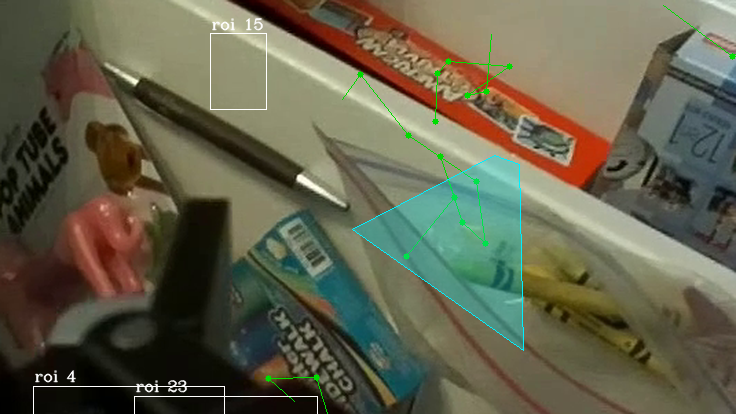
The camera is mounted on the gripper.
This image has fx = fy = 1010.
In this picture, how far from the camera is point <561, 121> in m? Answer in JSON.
{"estimate_m": 0.673}
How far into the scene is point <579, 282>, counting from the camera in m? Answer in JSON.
{"estimate_m": 0.373}
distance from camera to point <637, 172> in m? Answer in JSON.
{"estimate_m": 0.608}
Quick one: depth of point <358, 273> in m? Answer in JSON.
{"estimate_m": 0.435}
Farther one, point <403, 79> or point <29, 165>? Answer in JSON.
{"estimate": "point <403, 79>"}
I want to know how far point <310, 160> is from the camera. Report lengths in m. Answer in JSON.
{"estimate_m": 0.427}
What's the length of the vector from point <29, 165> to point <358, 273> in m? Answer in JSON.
{"estimate_m": 0.196}
